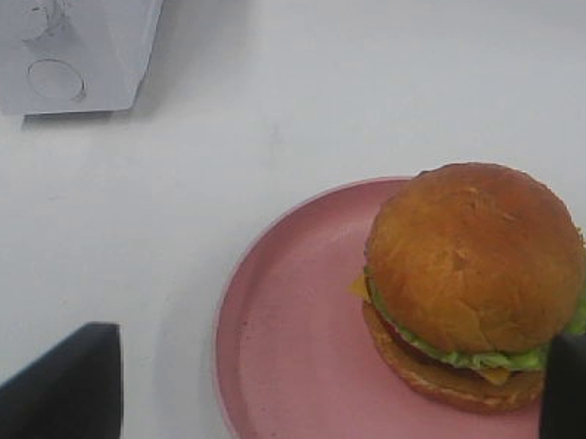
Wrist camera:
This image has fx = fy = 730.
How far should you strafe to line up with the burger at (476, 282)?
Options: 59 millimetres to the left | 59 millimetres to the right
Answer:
59 millimetres to the right
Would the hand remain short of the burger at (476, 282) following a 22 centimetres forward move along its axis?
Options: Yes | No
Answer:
No
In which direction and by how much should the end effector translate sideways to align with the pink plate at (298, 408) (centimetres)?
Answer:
1.7 centimetres to the left
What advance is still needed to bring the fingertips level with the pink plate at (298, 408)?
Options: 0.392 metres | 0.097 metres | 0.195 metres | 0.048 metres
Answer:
0.195 metres
